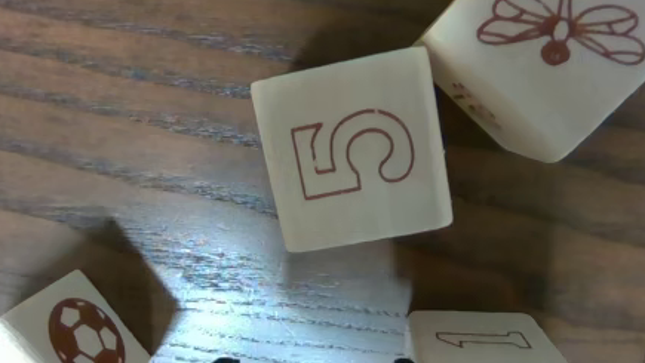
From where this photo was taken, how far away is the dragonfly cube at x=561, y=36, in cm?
roughly 7.6 cm

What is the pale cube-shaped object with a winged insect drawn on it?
Block

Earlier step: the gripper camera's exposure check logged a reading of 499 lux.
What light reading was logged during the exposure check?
499 lux

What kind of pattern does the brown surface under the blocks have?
Streaky wood grain

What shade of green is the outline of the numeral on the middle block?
Reddish-brown

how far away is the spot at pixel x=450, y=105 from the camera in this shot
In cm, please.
roughly 10.7 cm

